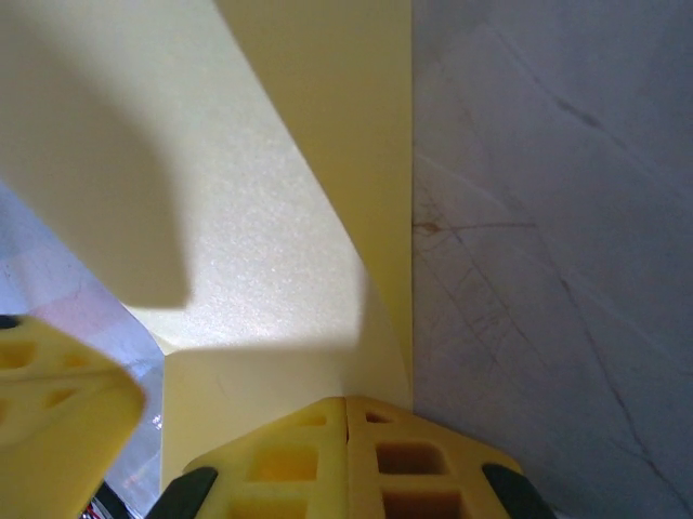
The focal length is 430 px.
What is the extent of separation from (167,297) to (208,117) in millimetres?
65

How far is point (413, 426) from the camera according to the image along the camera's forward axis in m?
0.07

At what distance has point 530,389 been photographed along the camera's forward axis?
63 millimetres

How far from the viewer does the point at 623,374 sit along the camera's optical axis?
54 millimetres

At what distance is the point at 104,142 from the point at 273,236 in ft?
0.21

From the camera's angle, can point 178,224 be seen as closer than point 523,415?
No

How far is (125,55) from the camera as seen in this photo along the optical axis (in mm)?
92

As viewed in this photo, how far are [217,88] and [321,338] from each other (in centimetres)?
5.3

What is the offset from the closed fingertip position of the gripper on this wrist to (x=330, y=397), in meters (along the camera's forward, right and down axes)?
(-0.002, -0.004, -0.006)

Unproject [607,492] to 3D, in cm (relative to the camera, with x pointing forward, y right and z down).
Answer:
(6.2, 3.9, 3.4)

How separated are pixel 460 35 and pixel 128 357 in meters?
0.18

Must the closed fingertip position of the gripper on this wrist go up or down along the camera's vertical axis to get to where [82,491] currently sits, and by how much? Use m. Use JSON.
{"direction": "down", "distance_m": 0.019}

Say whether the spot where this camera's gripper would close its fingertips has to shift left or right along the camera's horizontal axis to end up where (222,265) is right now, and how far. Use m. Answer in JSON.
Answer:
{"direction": "left", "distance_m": 0.030}

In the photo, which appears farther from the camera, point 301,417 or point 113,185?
point 113,185

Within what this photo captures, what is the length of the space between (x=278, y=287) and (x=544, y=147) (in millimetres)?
59

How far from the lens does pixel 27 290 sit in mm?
244

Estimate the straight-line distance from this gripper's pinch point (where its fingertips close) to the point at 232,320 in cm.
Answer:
3.9

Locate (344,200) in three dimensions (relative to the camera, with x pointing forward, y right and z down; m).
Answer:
(0.071, 0.001, -0.010)

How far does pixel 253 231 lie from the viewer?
0.09 meters

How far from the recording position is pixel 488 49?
0.158 feet

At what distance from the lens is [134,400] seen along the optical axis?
0.11m

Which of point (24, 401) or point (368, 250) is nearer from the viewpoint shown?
point (368, 250)

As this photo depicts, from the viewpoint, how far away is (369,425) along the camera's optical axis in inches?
2.99

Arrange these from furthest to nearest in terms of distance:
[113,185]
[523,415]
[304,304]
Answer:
[113,185], [304,304], [523,415]

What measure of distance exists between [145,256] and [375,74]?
3.78 inches

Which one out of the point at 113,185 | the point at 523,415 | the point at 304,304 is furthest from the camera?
the point at 113,185

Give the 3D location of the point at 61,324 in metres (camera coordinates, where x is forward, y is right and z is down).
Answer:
(0.226, -0.150, 0.034)
